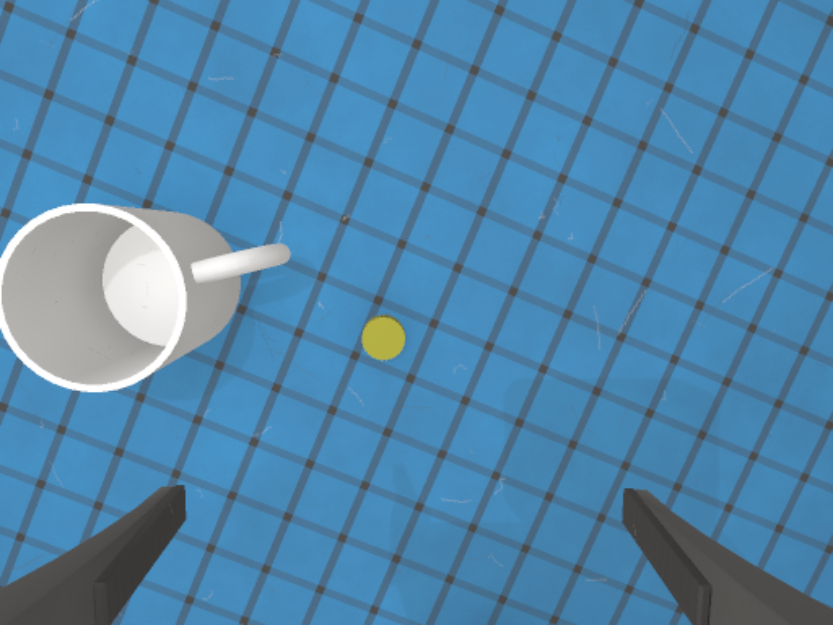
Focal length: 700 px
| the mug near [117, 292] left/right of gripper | Left |
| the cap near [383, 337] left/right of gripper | Left |
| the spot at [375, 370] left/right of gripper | Left |
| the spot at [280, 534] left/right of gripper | Left |
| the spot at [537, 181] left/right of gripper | Right |
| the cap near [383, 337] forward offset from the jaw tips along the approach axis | 24.6 cm |
